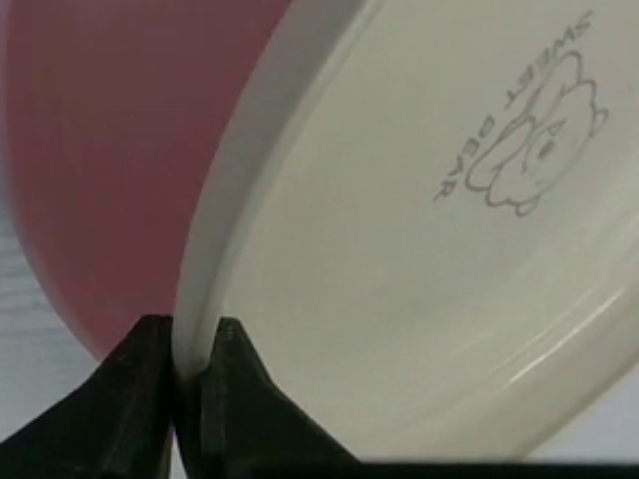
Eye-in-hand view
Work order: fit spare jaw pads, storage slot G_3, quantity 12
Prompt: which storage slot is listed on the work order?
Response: G_3

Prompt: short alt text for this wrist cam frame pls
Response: Gripper holding a cream dish's rim

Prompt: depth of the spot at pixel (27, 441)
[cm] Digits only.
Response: 8.6

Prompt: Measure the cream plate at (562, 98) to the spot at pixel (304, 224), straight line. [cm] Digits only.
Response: 6.4

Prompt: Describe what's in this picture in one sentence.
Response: Dark gripper jaws pinch the rim of a glossy cream dish printed with a small cartoon animal and the words "SWEET DEAR", with a round reddish-pink object beside it on a pale surface.

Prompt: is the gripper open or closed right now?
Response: It's closed on the rim of the cream dish, with a jaw on each side.

